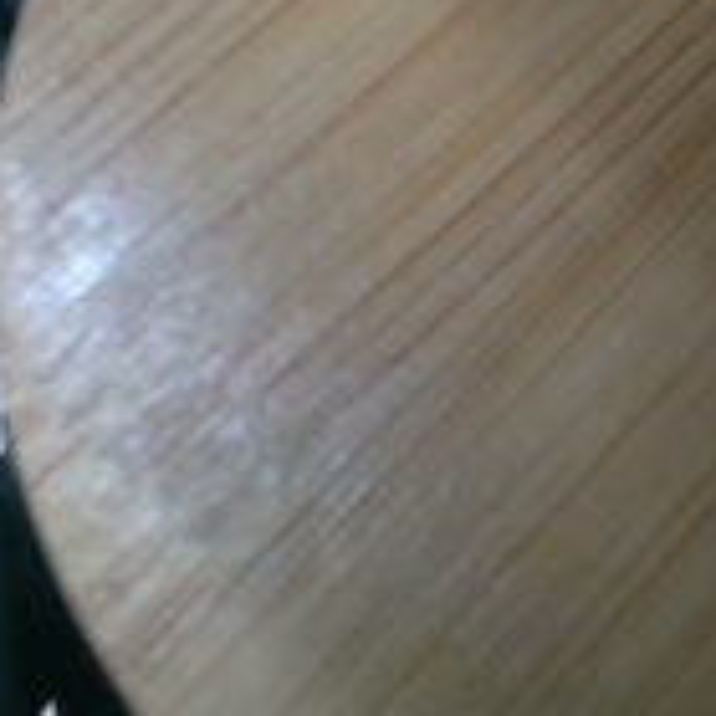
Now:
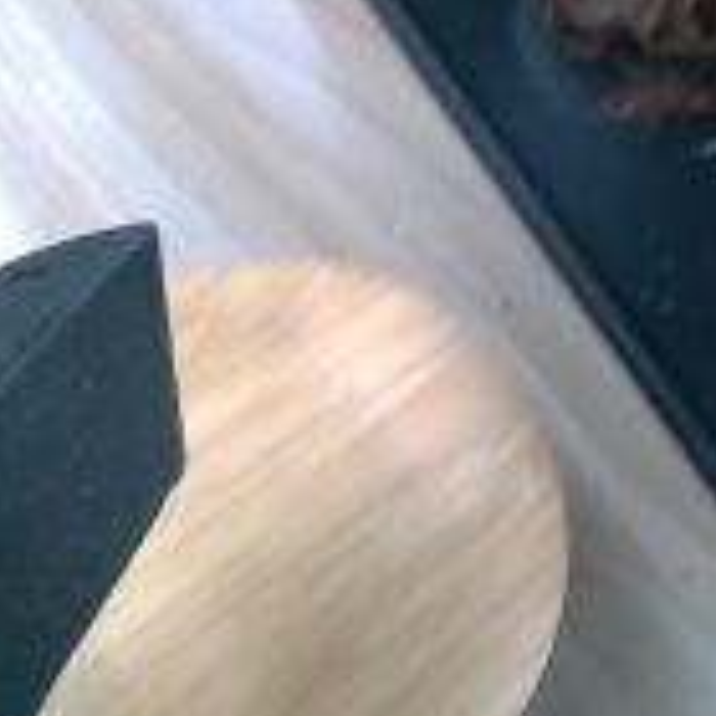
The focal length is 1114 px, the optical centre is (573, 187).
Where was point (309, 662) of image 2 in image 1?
out of view
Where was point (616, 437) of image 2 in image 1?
out of view
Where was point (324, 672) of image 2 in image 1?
out of view
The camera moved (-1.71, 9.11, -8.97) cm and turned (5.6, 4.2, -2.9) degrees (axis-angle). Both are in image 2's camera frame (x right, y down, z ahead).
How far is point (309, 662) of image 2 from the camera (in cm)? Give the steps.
Same point in image 1: out of view, so can't triangulate
Estimated depth ≈ 12.0 cm
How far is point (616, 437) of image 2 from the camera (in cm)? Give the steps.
Same point in image 1: out of view, so can't triangulate
Estimated depth ≈ 22.6 cm
